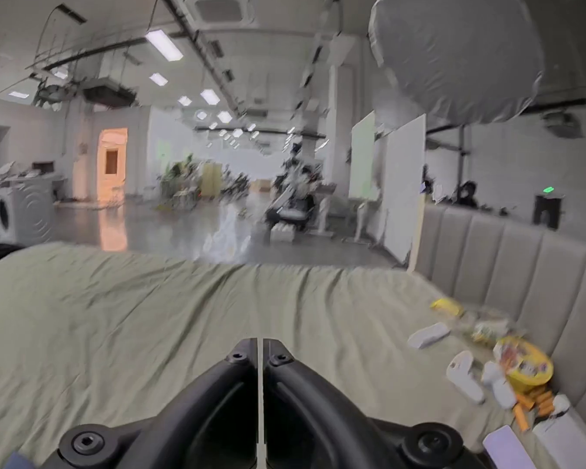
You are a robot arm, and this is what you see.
Operator: What's the distance to point (x=75, y=157) from the camera position in metres?
Robot: 4.95 m
Operator: Could you estimate how far point (x=129, y=94) is from the camera in metres?
Robot: 5.25 m
Operator: Please determine how far apart point (x=129, y=94) and point (x=464, y=242) are. (Unit: metres)
Robot: 7.99 m
Operator: What's the range from the camera to point (x=464, y=242) in metres?
Robot: 0.78 m
Operator: Estimate the camera's range to point (x=167, y=123). (Unit: metres)
Robot: 6.52 m
Operator: Can you tell how far point (x=175, y=249) is from the camera in metres?
Robot: 2.80 m
